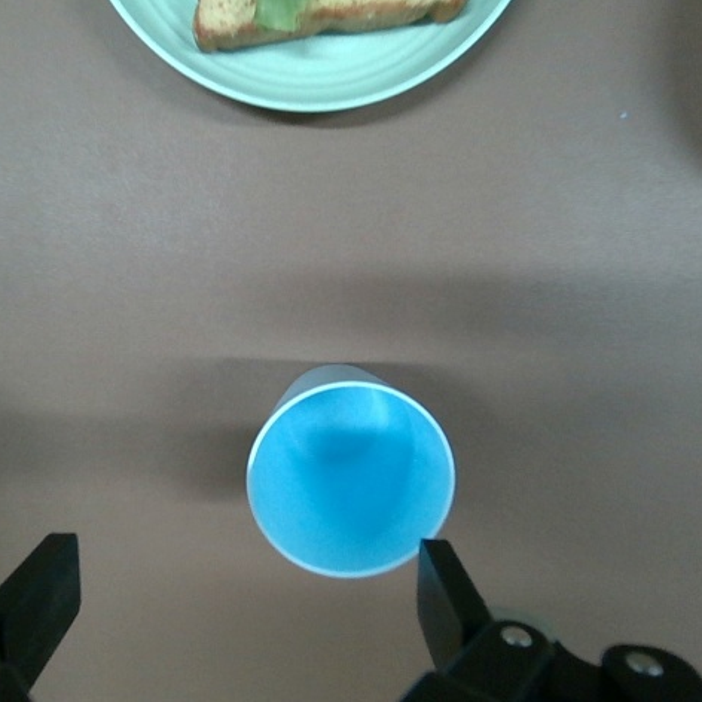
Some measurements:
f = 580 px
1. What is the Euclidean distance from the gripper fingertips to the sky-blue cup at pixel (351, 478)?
The fingertips are 129 millimetres from the sky-blue cup at pixel (351, 478).
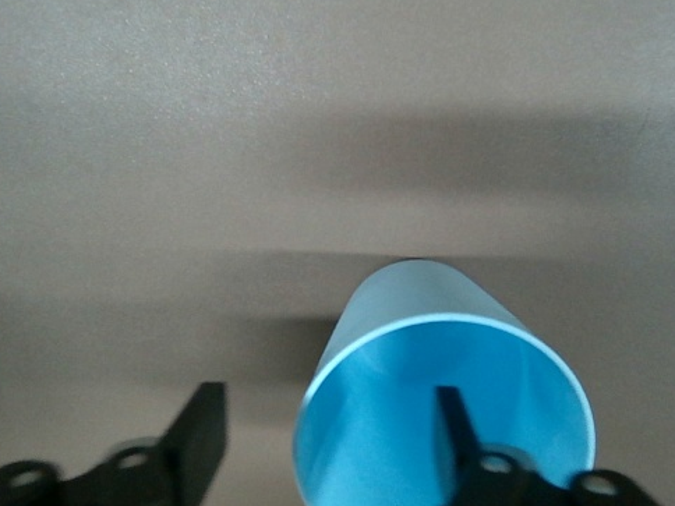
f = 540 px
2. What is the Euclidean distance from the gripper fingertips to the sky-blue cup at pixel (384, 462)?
The fingertips are 30 millimetres from the sky-blue cup at pixel (384, 462).
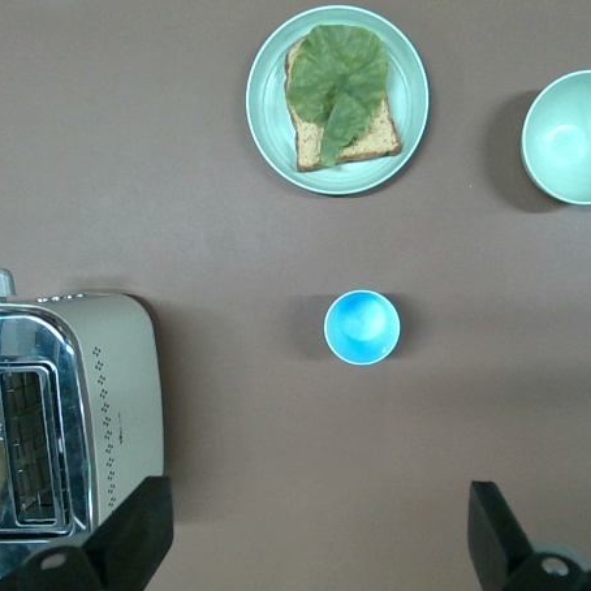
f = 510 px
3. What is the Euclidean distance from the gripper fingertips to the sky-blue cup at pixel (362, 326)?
The fingertips are 431 millimetres from the sky-blue cup at pixel (362, 326).
